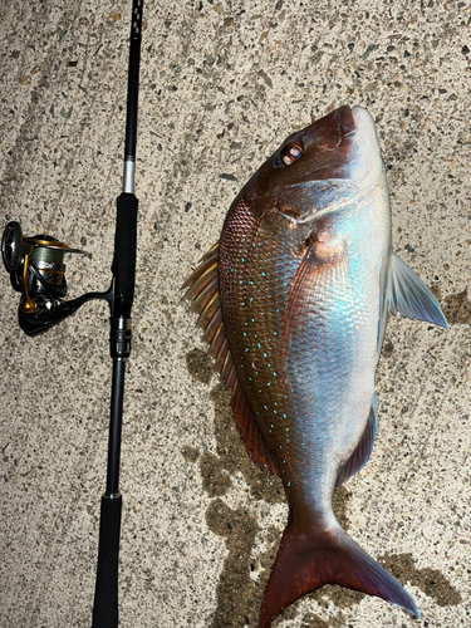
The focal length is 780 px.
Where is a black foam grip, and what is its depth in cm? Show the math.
Position in the image: (124, 253)
Edges: (123, 315), (127, 194)
Size in the image = √((127 - 123)² + (315 - 194)²) = 121 px
True size ≈ 14.0 cm
Distance = focal length · true size / size in the image = 780 · 14.0 / 121 = 90.2 cm
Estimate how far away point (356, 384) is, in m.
0.774
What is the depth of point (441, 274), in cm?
87.1
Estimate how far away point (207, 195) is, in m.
0.944
